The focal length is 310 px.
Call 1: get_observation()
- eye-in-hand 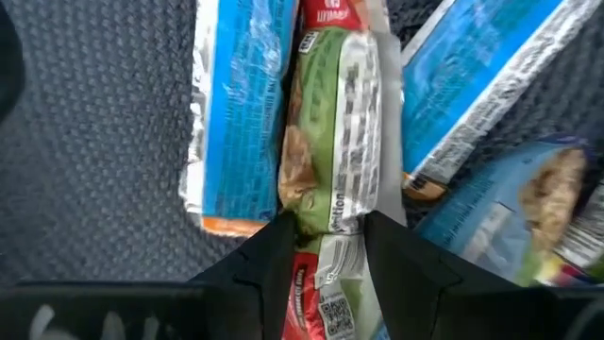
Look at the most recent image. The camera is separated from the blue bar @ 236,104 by 95 millimeters.
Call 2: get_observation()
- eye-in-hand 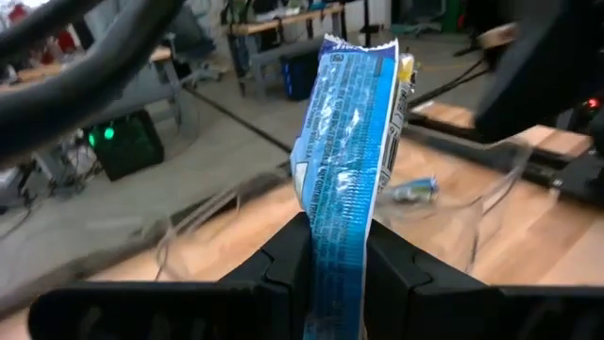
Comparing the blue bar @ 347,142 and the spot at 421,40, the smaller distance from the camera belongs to the blue bar @ 347,142.
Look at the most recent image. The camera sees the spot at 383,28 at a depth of 5132 millimeters.
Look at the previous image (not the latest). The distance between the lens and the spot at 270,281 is 66 millimeters.
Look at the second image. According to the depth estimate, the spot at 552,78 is 107 millimeters from the camera.
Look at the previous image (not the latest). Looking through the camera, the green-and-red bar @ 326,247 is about 97 millimeters away.
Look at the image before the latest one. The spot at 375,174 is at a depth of 98 millimeters.
